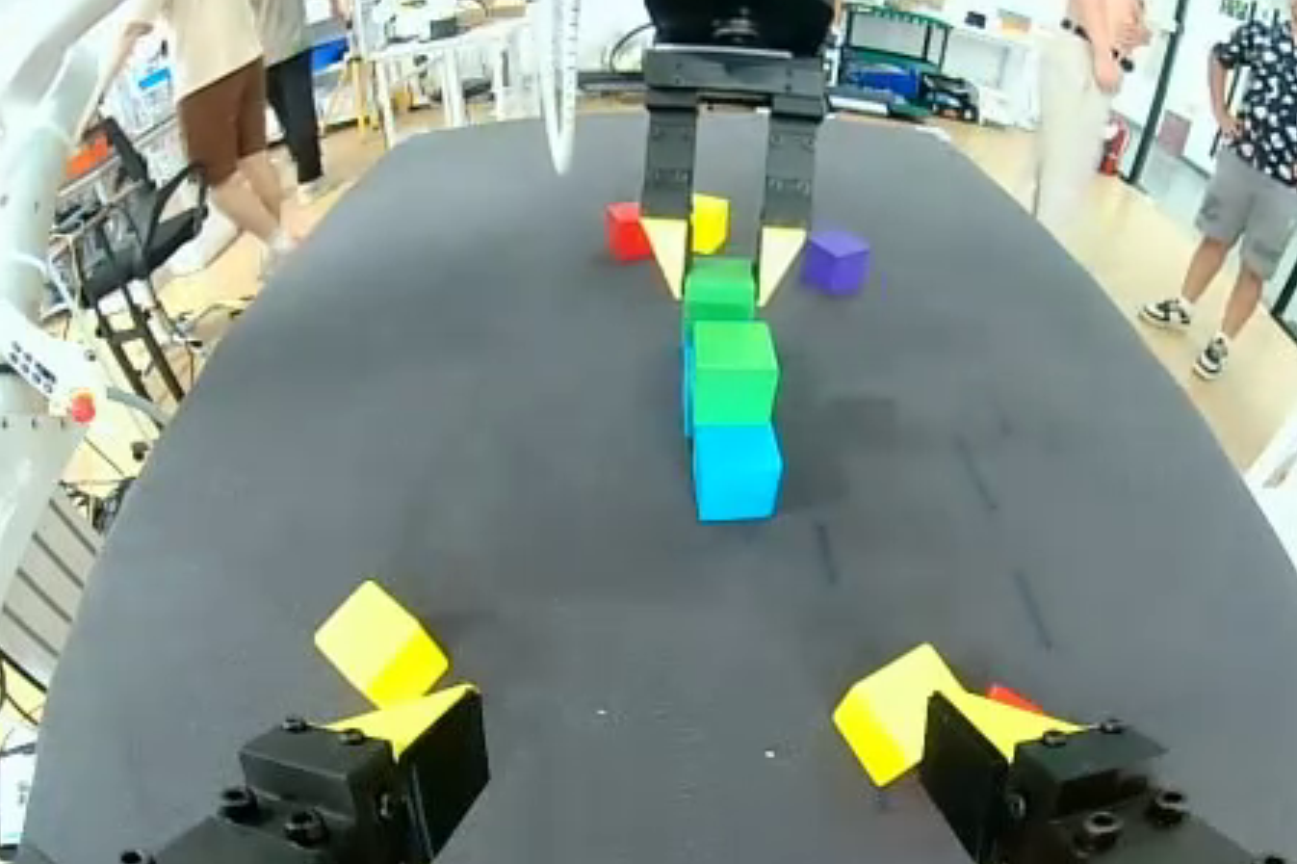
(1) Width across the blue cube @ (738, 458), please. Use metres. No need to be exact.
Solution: approximately 0.03 metres
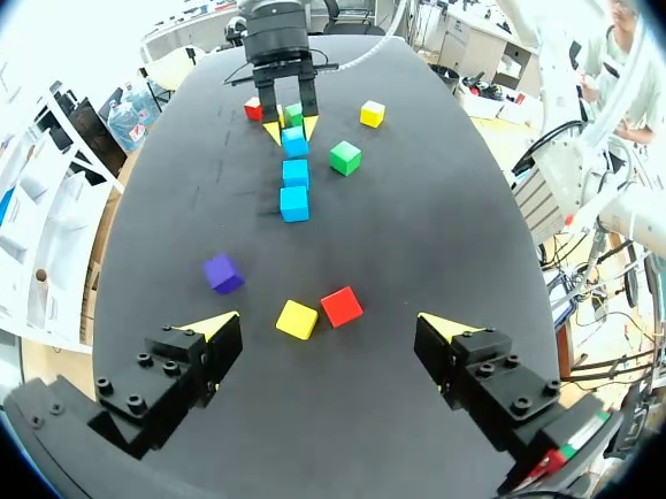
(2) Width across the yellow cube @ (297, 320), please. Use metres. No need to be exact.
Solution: approximately 0.03 metres
